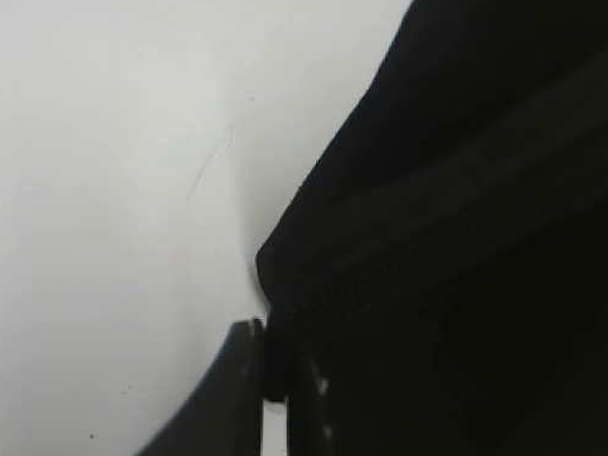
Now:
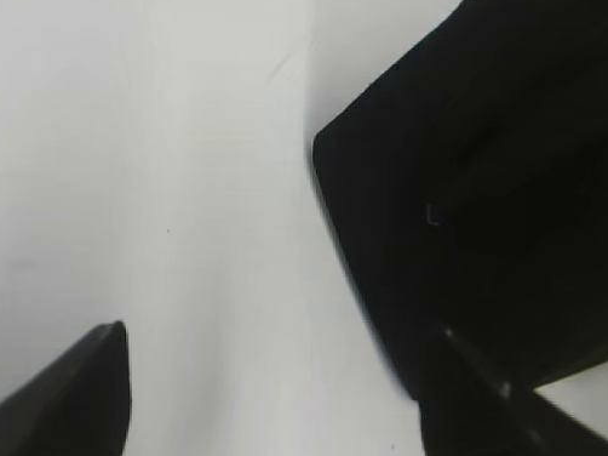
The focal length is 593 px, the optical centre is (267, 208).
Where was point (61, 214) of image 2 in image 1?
out of view
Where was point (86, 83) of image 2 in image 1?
out of view
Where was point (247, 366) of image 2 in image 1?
out of view
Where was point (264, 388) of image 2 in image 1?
out of view
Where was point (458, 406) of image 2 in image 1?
on the gripper
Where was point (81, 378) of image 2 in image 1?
on the gripper
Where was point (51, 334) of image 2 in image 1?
out of view
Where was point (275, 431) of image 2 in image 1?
out of view
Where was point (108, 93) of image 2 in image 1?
out of view
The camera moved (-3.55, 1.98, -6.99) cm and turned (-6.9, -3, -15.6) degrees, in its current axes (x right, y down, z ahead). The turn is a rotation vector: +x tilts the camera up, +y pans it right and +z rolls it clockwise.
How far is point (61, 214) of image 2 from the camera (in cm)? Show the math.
Match in image 1: out of view, so can't triangulate
Depth ≈ 31.5 cm
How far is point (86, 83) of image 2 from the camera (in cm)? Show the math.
Match in image 1: out of view, so can't triangulate
Depth ≈ 34.5 cm
